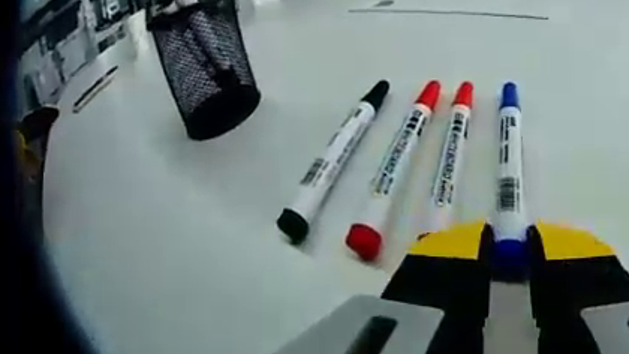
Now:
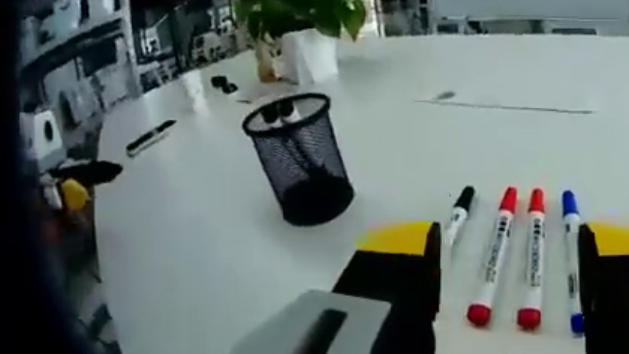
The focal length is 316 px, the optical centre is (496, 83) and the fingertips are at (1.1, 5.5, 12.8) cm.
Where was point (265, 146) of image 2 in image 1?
[167, 46]
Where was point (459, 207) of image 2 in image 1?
[365, 102]
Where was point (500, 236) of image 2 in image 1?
[408, 134]
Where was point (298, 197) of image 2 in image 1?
[205, 111]
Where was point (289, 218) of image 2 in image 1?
[193, 134]
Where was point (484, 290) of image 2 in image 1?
[374, 205]
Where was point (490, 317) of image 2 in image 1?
[380, 243]
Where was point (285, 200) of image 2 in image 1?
[191, 116]
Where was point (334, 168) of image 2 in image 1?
[243, 76]
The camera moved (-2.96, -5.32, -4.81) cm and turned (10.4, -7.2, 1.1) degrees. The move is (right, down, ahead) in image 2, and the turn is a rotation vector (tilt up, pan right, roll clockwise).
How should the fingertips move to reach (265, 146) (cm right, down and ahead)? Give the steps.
Same point in image 1: (167, 46)
Lens distortion: too large to triangulate
Depth ≈ 20.2 cm
Right of the camera ≈ -18.7 cm
Down from the camera ≈ 5.1 cm
Offset = (right, down, depth) − fingertips = (-18.7, 5.1, 20.2) − (1.1, 5.5, 12.8) = (-19.8, -0.4, 7.4) cm
If I closed now, would that point be between the fingertips? no
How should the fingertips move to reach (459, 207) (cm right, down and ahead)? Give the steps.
Same point in image 1: (365, 102)
Lens distortion: too large to triangulate
Depth ≈ 24.2 cm
Right of the camera ≈ -3.0 cm
Down from the camera ≈ 10.1 cm
Offset = (right, down, depth) − fingertips = (-3.0, 10.1, 24.2) − (1.1, 5.5, 12.8) = (-4.1, 4.6, 11.4) cm
If I closed now, would that point be between the fingertips? no
